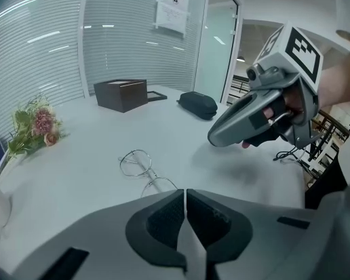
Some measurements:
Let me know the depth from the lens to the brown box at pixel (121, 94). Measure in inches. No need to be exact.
11 in

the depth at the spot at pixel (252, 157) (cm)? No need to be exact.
18 cm

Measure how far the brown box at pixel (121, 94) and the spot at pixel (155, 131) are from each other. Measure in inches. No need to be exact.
7 in

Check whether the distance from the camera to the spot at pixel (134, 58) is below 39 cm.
no

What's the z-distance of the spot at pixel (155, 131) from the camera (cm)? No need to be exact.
25 cm

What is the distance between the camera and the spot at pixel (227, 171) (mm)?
158 mm

